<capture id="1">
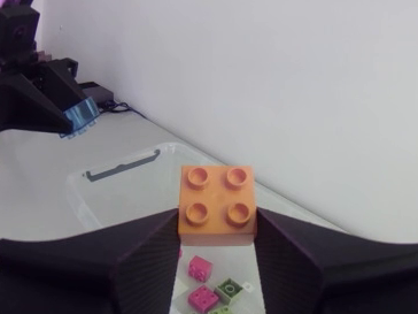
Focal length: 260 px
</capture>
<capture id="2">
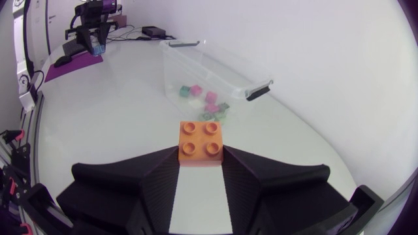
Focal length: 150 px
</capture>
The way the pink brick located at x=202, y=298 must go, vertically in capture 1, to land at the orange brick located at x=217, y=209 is up.
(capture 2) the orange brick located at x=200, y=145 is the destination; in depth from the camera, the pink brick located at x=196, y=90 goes closer
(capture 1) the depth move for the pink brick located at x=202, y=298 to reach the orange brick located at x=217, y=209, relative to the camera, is closer
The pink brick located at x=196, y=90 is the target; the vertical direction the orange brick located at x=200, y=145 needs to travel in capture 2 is up.
